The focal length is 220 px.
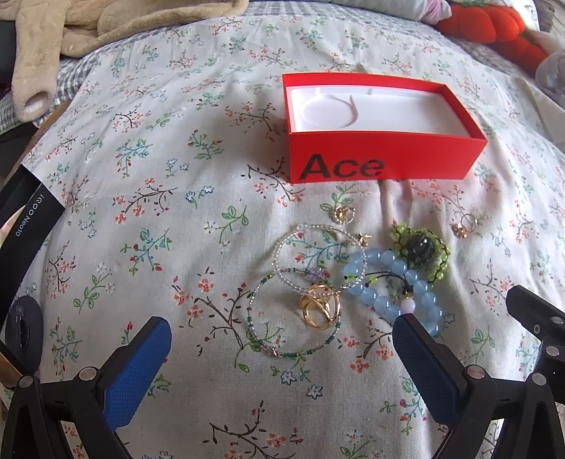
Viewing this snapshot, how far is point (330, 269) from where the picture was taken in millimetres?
180

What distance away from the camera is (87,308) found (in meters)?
0.15

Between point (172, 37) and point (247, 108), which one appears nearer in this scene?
point (247, 108)

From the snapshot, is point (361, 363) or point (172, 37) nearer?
point (361, 363)

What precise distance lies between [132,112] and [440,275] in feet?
1.26

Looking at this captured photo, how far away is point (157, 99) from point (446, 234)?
1.211 feet

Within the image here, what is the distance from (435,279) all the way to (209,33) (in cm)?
51.1

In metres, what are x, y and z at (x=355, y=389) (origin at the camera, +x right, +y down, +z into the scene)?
(0.044, 0.092, 0.133)

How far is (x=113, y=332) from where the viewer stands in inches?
5.80

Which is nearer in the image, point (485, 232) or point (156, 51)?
point (485, 232)

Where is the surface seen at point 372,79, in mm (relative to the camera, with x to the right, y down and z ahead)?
(89, -157, 211)

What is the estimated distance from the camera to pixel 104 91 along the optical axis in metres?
0.36

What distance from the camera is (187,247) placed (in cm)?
18.4

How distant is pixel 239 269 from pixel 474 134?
0.24 meters

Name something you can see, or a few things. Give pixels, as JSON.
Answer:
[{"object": "gold ring", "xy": [319, 307]}, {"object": "green bead bracelet", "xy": [290, 328]}, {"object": "beige garment", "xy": [88, 25]}, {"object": "blue bead bracelet", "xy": [392, 282]}, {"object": "clear bead bracelet", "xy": [311, 254]}]

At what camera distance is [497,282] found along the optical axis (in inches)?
6.29

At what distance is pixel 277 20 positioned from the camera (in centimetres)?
34.8

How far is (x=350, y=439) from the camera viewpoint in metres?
0.12
